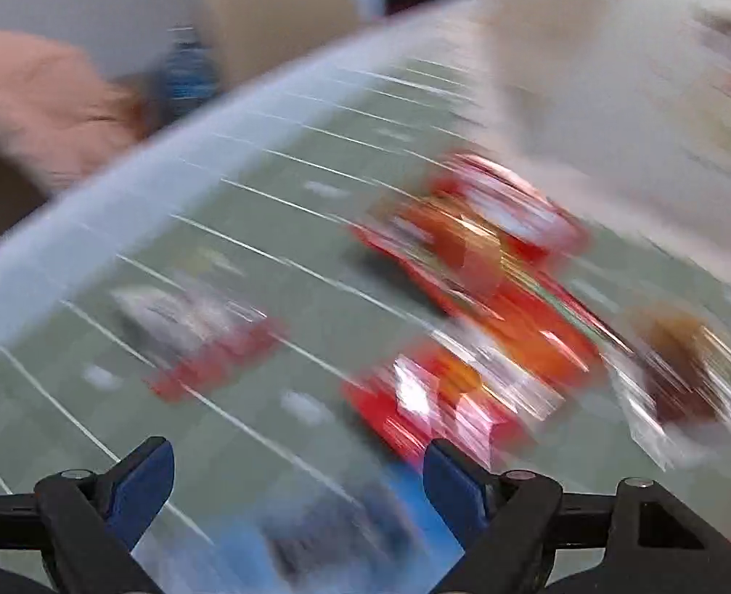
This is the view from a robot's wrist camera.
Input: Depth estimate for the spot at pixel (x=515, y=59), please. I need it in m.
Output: Its depth is about 0.574 metres.
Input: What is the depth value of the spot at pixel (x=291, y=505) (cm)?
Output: Approximately 21.3 centimetres.
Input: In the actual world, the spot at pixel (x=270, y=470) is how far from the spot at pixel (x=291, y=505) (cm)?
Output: I get 2.0 centimetres.
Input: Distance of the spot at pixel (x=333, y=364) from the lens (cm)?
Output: Roughly 26.7 centimetres.
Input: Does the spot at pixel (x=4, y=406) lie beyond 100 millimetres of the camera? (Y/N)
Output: Y
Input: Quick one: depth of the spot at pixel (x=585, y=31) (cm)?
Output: Somewhere near 35.7 centimetres.
